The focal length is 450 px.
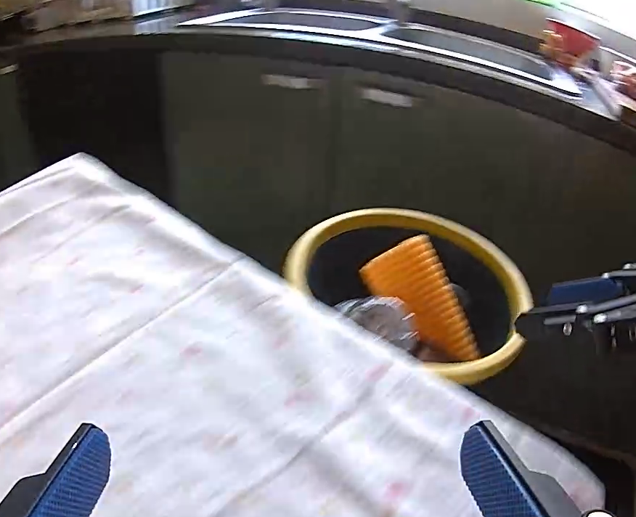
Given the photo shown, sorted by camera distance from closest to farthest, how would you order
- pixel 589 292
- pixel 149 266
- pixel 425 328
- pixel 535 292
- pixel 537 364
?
pixel 589 292
pixel 149 266
pixel 425 328
pixel 535 292
pixel 537 364

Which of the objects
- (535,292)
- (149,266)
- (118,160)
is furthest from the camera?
(118,160)

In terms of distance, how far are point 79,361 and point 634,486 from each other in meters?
1.223

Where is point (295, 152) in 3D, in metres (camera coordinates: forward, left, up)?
(0.835, 0.040, 0.201)

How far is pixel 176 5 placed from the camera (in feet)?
3.826

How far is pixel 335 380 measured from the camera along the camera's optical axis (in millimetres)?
247

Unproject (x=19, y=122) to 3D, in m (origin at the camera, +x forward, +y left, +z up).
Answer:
(1.137, 0.921, 0.461)

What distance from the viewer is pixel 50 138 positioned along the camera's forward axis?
1.114m

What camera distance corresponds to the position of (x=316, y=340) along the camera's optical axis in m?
0.269

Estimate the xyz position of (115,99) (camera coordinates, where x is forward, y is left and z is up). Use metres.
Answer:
(0.938, 0.468, 0.389)

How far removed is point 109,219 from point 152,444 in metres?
0.226

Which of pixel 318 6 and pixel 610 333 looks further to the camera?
pixel 318 6

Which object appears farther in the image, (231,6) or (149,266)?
(231,6)

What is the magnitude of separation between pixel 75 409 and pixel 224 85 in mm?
732

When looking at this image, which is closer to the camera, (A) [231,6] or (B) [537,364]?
(B) [537,364]

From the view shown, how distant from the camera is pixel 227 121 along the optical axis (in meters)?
0.856

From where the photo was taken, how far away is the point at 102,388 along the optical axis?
22.6 centimetres

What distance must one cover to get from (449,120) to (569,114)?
0.647 ft

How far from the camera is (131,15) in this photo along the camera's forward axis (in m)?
1.053

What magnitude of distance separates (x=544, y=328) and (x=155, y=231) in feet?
0.957

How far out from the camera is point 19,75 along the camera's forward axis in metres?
1.015

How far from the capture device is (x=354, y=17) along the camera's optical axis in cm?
103.0

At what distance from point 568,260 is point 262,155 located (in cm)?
60.6
